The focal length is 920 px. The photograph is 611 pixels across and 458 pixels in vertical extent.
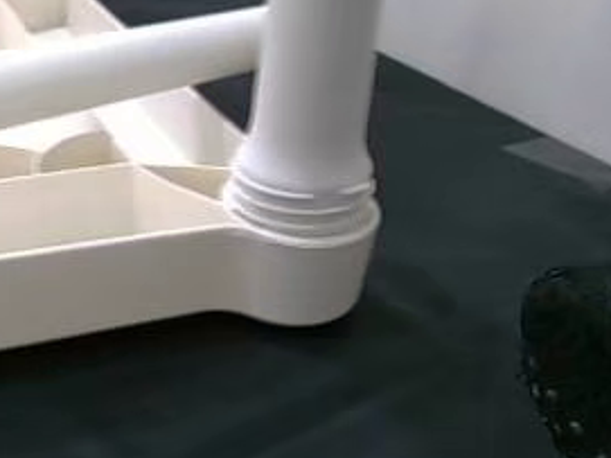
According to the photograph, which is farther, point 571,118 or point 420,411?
point 571,118

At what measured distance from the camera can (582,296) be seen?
0.312 feet

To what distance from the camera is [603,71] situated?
0.503 metres

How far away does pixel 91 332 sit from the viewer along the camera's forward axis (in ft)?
1.000

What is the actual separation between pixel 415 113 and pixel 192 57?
0.740 ft

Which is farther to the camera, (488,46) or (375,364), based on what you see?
(488,46)

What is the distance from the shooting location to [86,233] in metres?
0.317

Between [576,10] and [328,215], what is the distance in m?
0.261

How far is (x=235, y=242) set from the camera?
305mm

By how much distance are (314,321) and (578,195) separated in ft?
0.673

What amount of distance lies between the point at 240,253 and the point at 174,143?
0.366 ft

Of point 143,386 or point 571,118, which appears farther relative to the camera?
point 571,118

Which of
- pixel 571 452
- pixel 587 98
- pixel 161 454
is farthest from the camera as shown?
pixel 587 98

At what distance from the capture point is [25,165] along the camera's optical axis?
0.336m

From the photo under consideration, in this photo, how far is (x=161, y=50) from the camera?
34.1 cm

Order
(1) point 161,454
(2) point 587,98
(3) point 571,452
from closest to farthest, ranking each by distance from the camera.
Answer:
1. (3) point 571,452
2. (1) point 161,454
3. (2) point 587,98

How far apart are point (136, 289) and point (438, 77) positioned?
330 mm

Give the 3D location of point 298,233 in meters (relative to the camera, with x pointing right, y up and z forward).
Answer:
(-0.003, -0.002, 0.308)

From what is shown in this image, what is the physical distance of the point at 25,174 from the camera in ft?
1.058

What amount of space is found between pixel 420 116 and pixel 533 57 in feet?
0.222

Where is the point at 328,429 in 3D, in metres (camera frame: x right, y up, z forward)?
(0.006, -0.061, 0.286)

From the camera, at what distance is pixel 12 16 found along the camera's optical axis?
1.572 feet

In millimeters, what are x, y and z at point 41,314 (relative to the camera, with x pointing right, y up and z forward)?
(-83, -27, 286)
